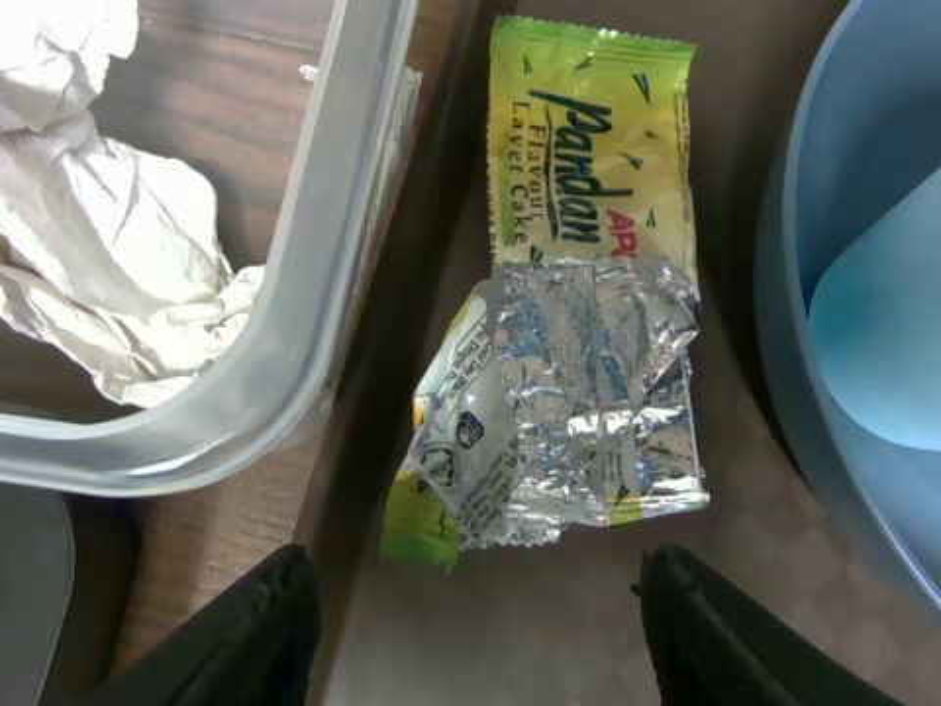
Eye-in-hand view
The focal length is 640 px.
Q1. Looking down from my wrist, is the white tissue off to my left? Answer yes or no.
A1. yes

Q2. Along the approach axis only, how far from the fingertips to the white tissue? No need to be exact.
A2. about 56 millimeters

